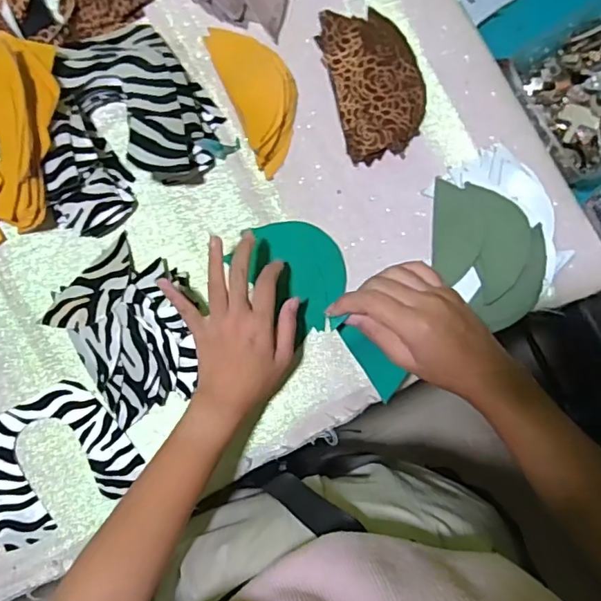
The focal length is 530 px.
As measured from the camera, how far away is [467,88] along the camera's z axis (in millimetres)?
535

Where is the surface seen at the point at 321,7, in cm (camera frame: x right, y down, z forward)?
(1.4, -26.8, 53.8)

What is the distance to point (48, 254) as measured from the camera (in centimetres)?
49.1

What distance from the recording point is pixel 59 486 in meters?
0.467

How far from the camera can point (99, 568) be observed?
1.101ft

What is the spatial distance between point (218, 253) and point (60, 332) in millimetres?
180

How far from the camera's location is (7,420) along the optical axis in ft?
1.535

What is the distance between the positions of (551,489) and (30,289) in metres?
0.469

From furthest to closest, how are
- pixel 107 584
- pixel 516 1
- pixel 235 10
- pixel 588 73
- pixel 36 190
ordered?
pixel 516 1 → pixel 588 73 → pixel 235 10 → pixel 36 190 → pixel 107 584

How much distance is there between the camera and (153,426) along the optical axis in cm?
48.2

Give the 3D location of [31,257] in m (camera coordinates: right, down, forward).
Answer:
(-0.263, -0.040, 0.491)

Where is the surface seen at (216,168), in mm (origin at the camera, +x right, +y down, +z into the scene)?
(-86, -124, 524)

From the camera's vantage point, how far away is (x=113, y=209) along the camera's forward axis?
49.3cm

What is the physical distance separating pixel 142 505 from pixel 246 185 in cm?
31.1

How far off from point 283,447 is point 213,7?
418 millimetres

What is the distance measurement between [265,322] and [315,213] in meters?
0.142

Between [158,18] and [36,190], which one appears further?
[158,18]

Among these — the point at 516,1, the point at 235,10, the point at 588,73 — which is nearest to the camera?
the point at 235,10

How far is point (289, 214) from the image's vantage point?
0.526 meters

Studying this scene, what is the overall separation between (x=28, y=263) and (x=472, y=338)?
40.0 cm

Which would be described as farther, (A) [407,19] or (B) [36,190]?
(A) [407,19]

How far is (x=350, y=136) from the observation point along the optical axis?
53.1 centimetres
